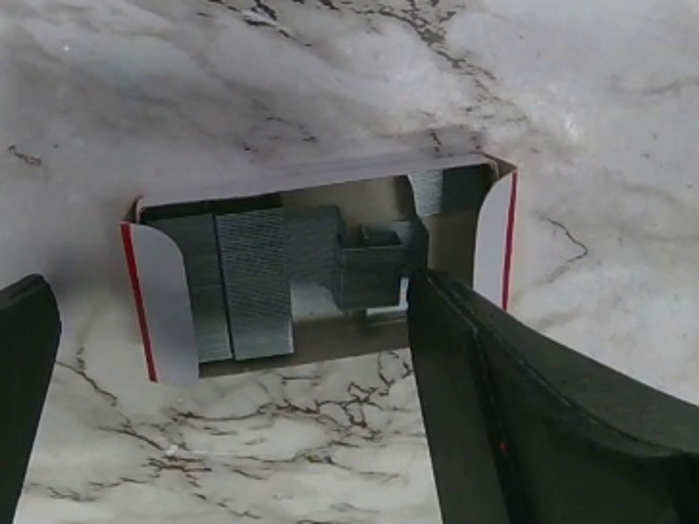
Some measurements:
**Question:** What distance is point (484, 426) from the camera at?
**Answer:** The depth of point (484, 426) is 10.6 centimeters.

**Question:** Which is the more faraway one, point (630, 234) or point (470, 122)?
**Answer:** Of point (630, 234) and point (470, 122), the one sitting further away is point (630, 234).

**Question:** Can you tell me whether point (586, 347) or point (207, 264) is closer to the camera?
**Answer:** Comparing how far point (586, 347) and point (207, 264) are from the camera, the nearer is point (207, 264).

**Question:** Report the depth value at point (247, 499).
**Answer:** The distance between the camera and point (247, 499) comes out to 19.0 centimeters.

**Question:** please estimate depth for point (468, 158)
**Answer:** The depth at point (468, 158) is 14.8 centimeters.

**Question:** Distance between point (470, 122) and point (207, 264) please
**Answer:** The vector from point (470, 122) to point (207, 264) has a length of 5.7 centimeters.

